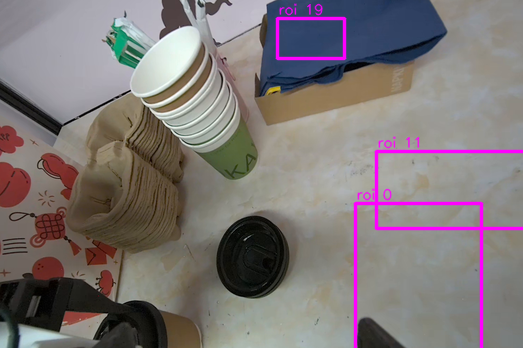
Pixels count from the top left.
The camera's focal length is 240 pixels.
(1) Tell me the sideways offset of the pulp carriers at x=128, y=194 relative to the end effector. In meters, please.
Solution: 0.139 left
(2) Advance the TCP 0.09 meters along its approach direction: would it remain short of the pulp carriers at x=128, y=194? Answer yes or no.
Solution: Yes.
